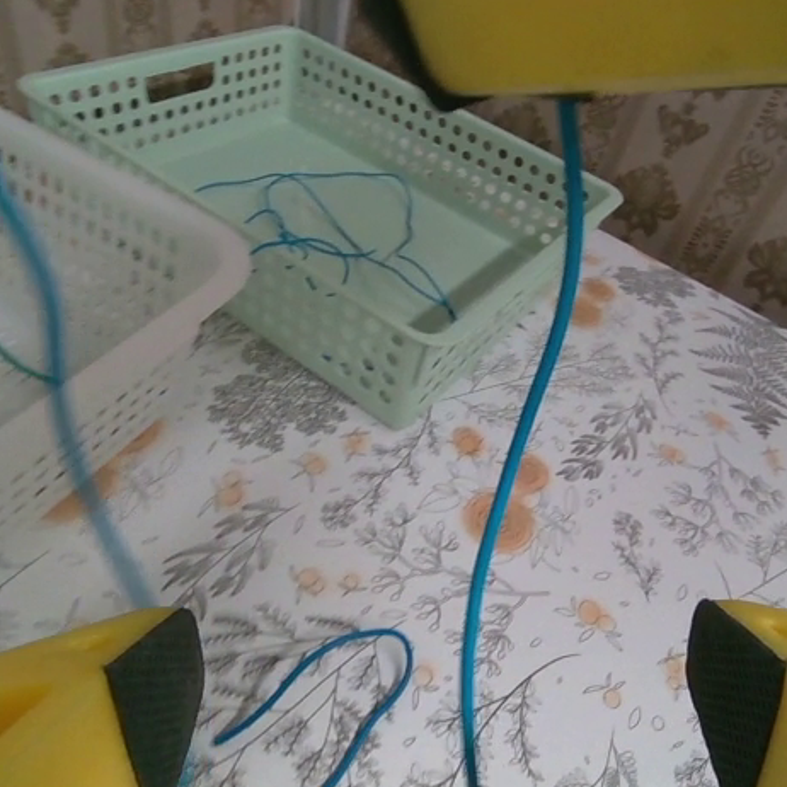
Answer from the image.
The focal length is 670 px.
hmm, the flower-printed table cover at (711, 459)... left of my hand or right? Confirmed: right.
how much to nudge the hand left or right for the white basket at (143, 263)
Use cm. Approximately 14.7 cm left.
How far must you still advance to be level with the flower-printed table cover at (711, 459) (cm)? 29.9 cm along the approach axis.
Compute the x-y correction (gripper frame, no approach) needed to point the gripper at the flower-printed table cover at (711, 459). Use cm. It's 17.9 cm right and 15.6 cm down.
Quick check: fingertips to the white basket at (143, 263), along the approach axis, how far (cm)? Still 25.7 cm.
